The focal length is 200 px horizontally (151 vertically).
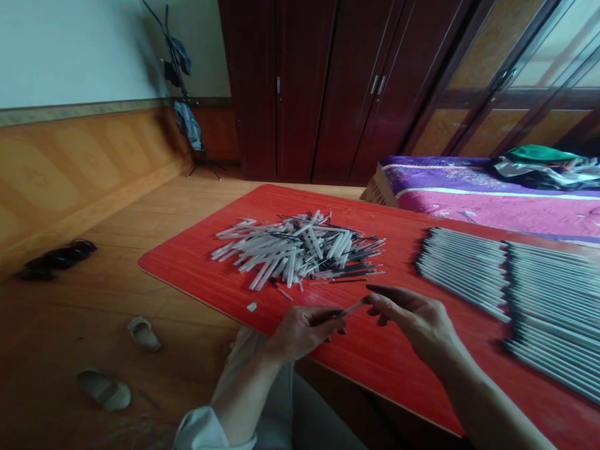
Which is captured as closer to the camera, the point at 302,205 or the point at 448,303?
the point at 448,303

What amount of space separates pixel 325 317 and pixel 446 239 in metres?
0.41

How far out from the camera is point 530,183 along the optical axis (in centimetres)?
123.4

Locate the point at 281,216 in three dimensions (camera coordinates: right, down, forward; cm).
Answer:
(-5.5, -3.4, 58.0)

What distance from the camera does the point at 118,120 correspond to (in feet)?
4.78

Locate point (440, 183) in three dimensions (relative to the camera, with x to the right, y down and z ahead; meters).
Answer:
(0.777, -0.311, 1.218)

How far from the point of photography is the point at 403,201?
117.5 centimetres

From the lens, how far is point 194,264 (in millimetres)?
420

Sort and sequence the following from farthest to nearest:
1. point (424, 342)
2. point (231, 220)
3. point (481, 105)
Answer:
point (481, 105) → point (231, 220) → point (424, 342)

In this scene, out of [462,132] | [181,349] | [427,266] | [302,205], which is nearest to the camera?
[427,266]

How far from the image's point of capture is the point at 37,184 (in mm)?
1103

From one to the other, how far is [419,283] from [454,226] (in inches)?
11.27

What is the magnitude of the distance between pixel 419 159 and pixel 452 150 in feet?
1.56

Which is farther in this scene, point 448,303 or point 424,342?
point 448,303

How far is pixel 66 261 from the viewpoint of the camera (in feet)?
3.67

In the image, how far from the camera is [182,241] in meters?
0.48

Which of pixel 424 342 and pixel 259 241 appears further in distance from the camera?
pixel 259 241

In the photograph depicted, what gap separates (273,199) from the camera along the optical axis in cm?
67.6

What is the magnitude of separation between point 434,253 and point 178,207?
1.95 m

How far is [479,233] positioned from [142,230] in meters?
2.00

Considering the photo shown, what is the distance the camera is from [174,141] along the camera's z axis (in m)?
2.01

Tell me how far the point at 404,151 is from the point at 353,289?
1.92 m

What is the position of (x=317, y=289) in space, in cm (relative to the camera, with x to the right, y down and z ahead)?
(3.1, 15.9, 38.8)
